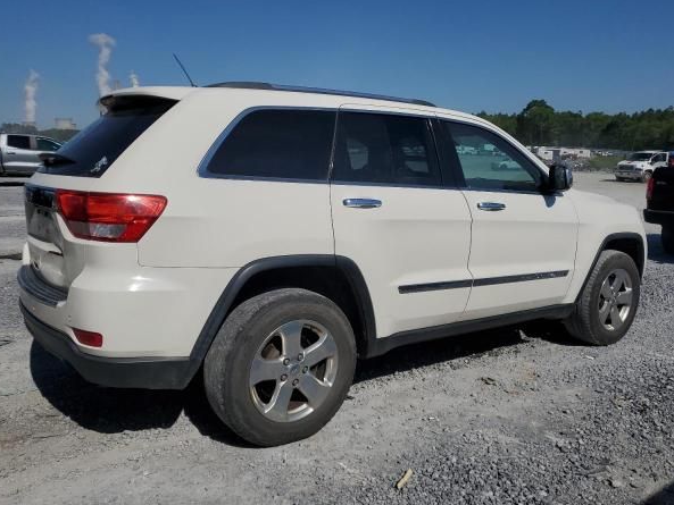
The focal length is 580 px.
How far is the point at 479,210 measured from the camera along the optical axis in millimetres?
3689

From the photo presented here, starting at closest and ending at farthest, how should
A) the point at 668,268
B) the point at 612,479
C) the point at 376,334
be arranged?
1. the point at 612,479
2. the point at 376,334
3. the point at 668,268

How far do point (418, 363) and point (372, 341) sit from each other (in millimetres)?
1078

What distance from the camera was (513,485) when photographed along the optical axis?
2.72 meters

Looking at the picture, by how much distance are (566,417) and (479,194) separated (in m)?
1.46

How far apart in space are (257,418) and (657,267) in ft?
23.4

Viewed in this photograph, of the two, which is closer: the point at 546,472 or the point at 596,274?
the point at 546,472

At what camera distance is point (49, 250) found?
9.58ft

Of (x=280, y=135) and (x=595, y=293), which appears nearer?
(x=280, y=135)

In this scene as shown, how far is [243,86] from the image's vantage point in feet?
10.3

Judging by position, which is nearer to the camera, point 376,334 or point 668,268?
point 376,334

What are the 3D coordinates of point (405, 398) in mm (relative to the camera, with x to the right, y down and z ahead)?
(432, 928, 3652)

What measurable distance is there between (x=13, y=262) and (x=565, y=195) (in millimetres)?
6311

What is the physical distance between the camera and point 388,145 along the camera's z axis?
3.48 meters

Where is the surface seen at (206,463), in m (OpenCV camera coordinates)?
(-0.65, 1.05, 2.85)

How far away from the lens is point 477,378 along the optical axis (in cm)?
401

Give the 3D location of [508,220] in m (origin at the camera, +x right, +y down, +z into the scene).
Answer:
(1.14, -0.21, 3.84)

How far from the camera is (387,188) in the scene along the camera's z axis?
10.8 feet

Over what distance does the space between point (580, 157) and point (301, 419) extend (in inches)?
2476

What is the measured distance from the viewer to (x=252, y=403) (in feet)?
9.38

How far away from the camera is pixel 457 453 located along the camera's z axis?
3.00 metres

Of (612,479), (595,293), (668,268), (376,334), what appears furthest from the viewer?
(668,268)

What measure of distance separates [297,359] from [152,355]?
28.7 inches
